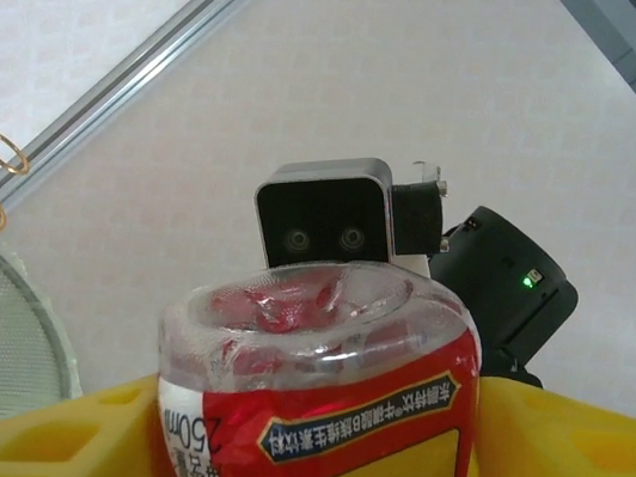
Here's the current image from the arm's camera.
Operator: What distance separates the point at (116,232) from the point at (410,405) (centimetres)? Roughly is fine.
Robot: 76 centimetres
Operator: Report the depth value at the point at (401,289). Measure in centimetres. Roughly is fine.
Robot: 9 centimetres
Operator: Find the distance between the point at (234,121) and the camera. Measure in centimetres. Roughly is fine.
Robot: 72 centimetres
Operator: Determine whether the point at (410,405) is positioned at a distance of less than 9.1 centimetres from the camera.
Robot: yep
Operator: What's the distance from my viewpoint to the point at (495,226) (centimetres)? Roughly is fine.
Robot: 22 centimetres
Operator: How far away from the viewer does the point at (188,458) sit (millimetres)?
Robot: 70 millimetres
